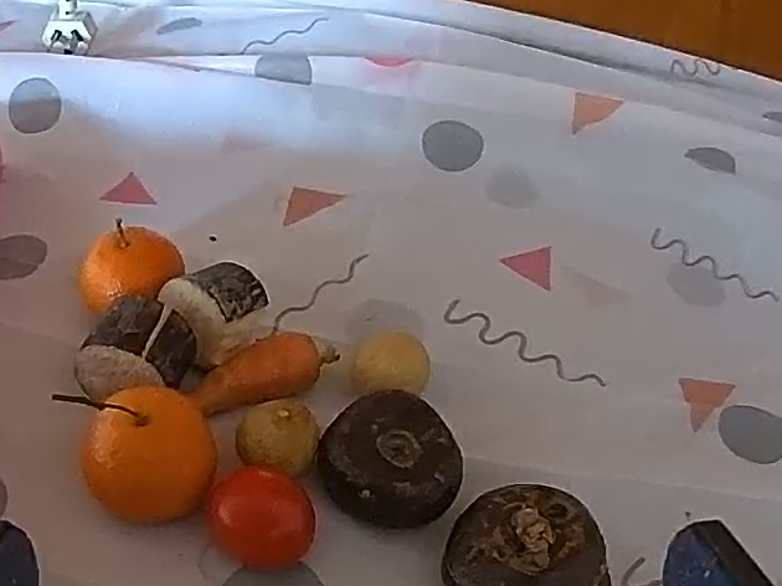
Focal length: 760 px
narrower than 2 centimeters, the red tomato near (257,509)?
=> No
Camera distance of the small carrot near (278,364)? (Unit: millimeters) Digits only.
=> 255
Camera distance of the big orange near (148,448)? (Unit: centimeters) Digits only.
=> 21
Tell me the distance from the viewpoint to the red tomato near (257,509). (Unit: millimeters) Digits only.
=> 206
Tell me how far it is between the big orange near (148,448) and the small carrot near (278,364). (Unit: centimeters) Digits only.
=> 6
